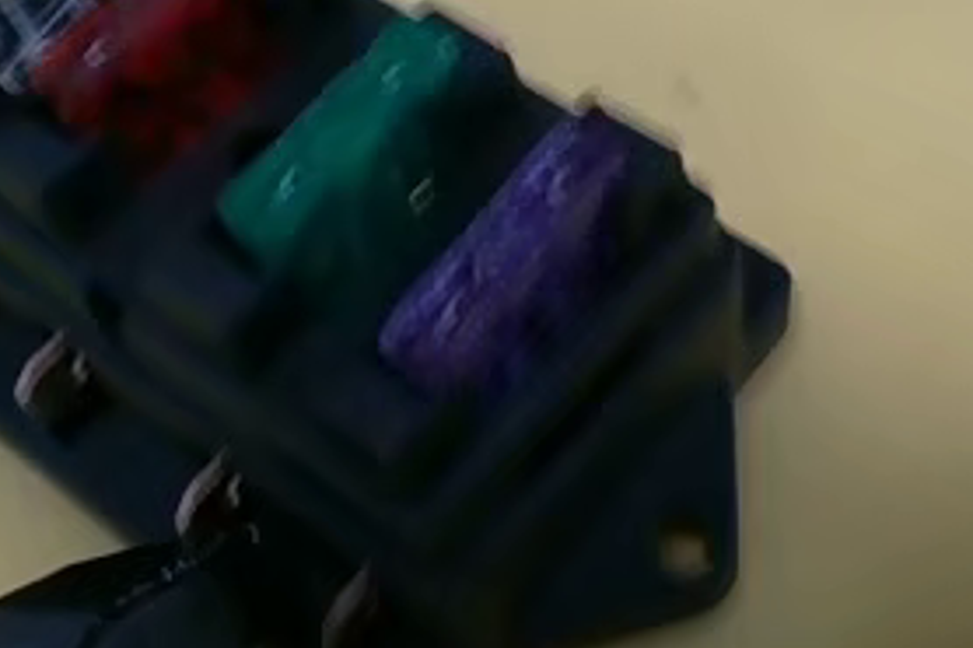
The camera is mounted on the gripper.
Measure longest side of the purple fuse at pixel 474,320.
22 millimeters.

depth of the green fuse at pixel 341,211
95 millimeters.

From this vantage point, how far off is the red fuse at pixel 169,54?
107 millimeters.

